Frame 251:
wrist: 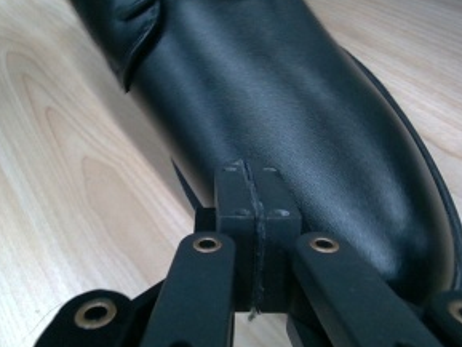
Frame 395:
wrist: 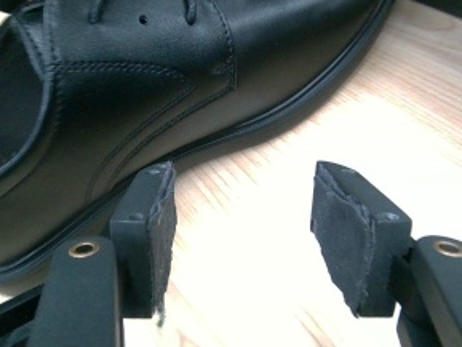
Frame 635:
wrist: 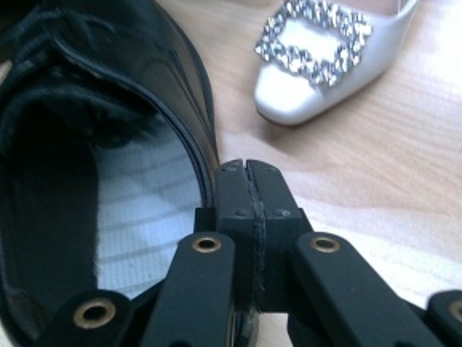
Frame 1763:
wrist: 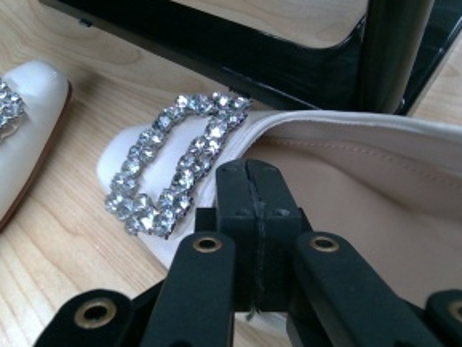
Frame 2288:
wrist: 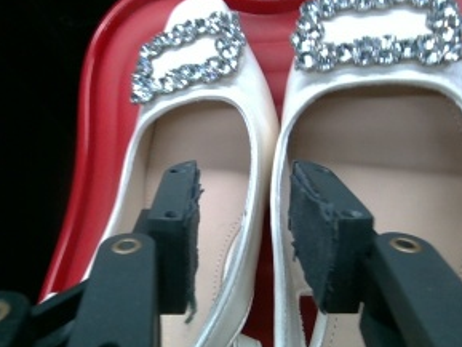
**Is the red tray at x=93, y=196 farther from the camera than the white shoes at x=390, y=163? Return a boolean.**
true

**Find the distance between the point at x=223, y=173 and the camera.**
6.6 inches

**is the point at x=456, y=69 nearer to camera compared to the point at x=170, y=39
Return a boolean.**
true

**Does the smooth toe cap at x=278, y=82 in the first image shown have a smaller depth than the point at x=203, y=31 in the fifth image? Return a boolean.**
true

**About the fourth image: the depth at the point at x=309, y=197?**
5.1 inches

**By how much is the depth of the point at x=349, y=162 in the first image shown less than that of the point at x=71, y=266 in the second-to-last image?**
1.3 inches

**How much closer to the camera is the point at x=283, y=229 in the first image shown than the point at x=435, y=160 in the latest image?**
2.6 inches

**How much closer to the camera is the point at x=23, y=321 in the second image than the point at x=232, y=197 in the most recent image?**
4.0 inches

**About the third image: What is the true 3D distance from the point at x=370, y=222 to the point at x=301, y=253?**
5.0 inches

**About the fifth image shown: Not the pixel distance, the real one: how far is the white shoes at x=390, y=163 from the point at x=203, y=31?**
3.9 inches

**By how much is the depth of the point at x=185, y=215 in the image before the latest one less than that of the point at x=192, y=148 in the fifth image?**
2.0 inches

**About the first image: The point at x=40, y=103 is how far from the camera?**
9.3 inches

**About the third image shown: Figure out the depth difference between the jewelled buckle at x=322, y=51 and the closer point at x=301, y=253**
4.5 inches

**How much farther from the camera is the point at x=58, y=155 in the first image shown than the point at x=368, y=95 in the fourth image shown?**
4.1 inches

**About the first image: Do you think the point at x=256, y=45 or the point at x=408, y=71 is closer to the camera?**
the point at x=256, y=45

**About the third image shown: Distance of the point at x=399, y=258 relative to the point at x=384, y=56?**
4.3 inches

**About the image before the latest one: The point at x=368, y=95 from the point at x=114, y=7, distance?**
6.6 inches

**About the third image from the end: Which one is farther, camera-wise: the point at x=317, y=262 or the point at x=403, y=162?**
the point at x=403, y=162

